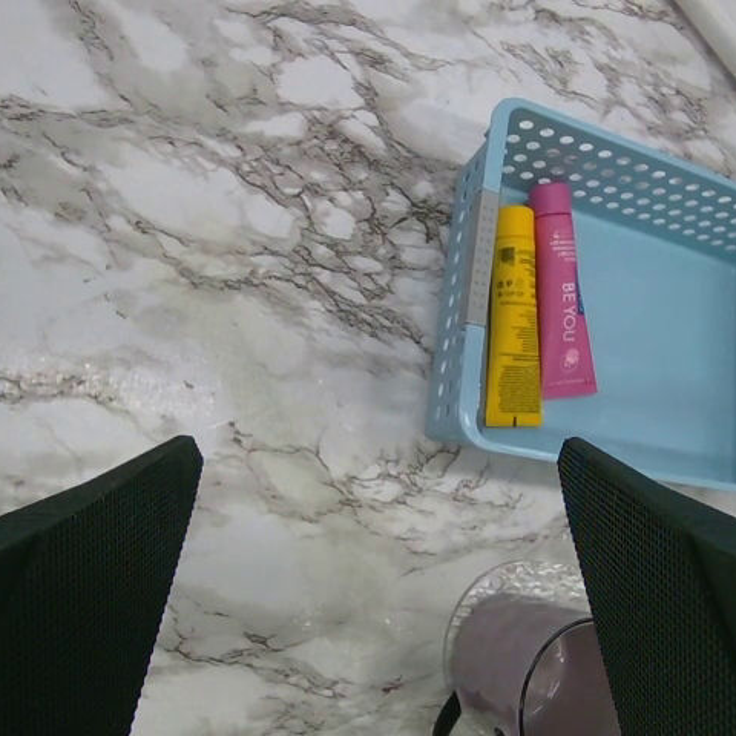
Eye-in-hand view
(1) To turn away from the yellow toothpaste, should the wrist camera pan left or right?
Solution: Left.
(2) With the camera held level facing south, which way from centre lies the pink toothpaste tube, west or east?
Solution: West.
